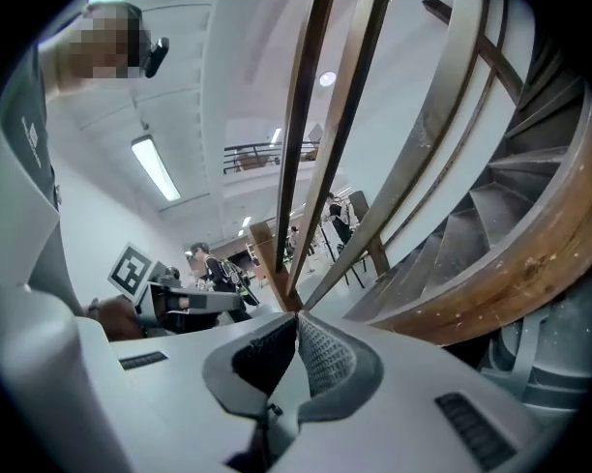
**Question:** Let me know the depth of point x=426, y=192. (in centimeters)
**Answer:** Point x=426, y=192 sits about 121.6 cm away.

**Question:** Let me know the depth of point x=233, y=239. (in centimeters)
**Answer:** Point x=233, y=239 sits about 411.4 cm away.

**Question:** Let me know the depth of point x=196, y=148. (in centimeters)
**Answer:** Point x=196, y=148 sits about 150.9 cm away.

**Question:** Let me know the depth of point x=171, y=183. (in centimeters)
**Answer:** Point x=171, y=183 sits about 136.6 cm away.

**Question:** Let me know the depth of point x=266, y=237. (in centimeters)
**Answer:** Point x=266, y=237 sits about 116.7 cm away.

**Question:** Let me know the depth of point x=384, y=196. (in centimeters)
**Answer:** Point x=384, y=196 sits about 28.2 cm away.

